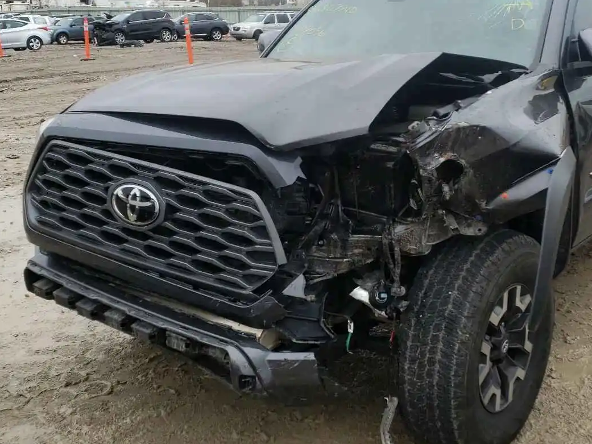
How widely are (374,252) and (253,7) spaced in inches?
2178

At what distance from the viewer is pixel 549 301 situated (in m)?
2.60

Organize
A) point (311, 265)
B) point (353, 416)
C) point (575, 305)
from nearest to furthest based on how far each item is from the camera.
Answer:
point (311, 265) < point (353, 416) < point (575, 305)

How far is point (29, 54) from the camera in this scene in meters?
22.9

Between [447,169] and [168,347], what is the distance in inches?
45.1

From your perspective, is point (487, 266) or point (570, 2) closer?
point (487, 266)

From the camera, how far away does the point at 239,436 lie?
109 inches

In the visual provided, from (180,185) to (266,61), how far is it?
1.13 metres

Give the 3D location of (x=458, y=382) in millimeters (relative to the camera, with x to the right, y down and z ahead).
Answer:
(542, 532, 2226)

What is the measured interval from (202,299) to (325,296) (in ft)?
1.35

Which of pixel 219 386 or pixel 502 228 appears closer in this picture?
pixel 502 228

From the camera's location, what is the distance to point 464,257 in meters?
2.35

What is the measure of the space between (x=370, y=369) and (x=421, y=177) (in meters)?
1.23

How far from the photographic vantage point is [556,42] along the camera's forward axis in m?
2.93

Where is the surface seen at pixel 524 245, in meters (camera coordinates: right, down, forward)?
(0.87, 0.09, 2.51)

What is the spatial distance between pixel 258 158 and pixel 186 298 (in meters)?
0.55

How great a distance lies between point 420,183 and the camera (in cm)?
232

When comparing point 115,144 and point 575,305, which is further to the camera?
point 575,305

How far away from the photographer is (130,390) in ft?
10.3

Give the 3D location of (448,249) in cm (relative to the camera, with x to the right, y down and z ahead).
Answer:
(56, 10, 241)

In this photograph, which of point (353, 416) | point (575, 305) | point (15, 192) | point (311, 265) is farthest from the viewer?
point (15, 192)

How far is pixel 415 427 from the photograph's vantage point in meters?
2.34

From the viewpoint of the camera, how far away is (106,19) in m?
32.1
